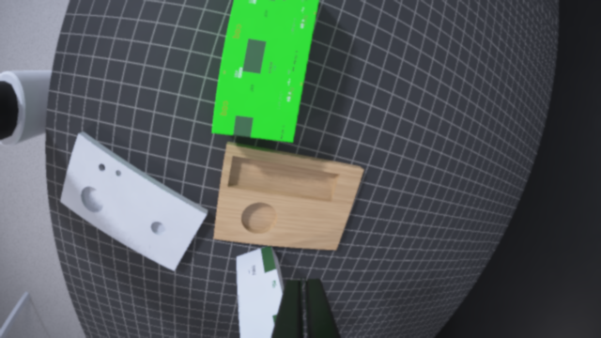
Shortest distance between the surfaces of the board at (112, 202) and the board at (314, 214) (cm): 1 centimeter
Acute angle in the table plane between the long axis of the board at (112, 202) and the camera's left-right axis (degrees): 36°
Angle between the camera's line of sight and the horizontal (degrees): 67°
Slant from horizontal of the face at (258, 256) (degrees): 90°
